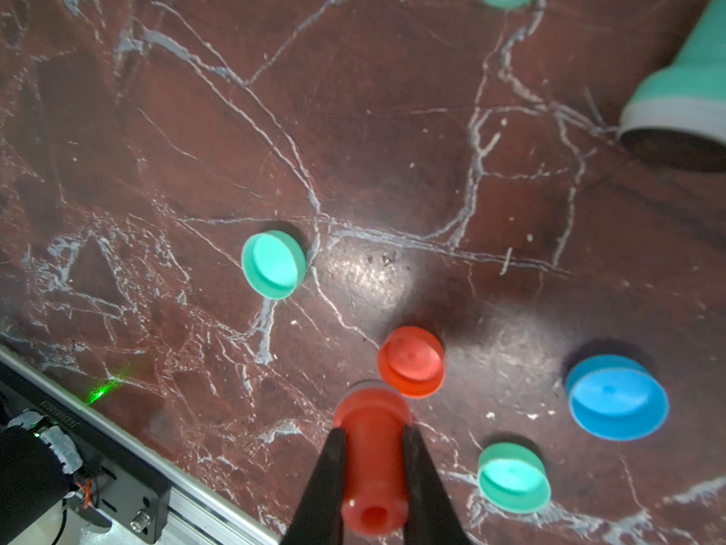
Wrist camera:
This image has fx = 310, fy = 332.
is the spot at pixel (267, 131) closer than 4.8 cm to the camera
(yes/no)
no
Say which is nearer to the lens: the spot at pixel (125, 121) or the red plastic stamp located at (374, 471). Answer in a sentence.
The red plastic stamp located at (374, 471) is nearer the lens.
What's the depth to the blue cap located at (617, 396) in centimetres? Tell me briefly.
It's about 10.2 cm away.
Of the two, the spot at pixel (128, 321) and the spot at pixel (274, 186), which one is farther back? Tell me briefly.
The spot at pixel (128, 321) is the farther one.
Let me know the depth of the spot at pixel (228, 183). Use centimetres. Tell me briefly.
12.9 cm from the camera.
